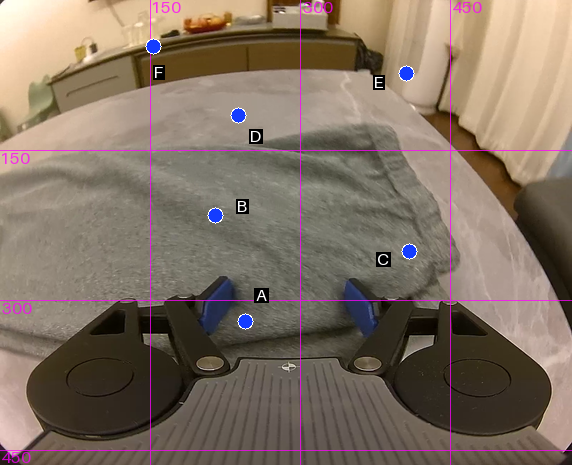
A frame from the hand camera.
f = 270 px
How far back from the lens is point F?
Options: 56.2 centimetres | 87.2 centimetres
87.2 centimetres
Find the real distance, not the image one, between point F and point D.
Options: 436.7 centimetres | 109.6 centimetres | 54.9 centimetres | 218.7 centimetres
109.6 centimetres
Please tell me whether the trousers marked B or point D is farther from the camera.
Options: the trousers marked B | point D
point D
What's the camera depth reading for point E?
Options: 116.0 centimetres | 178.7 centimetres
116.0 centimetres
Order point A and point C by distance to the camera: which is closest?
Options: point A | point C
point A
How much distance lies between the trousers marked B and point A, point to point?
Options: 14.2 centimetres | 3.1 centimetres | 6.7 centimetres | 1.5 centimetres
6.7 centimetres
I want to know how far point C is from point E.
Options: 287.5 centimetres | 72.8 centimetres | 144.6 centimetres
144.6 centimetres
